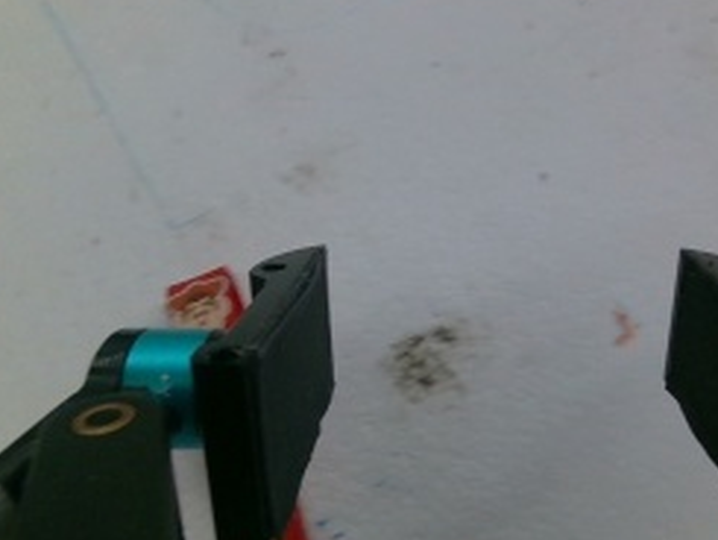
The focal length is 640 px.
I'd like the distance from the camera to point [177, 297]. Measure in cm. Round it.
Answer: 17 cm
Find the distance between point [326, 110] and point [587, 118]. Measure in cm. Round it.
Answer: 9 cm
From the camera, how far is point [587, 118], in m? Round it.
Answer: 0.20 m
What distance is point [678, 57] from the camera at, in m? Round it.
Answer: 0.21 m
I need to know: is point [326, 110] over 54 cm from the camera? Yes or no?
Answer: no
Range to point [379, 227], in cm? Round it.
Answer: 19 cm
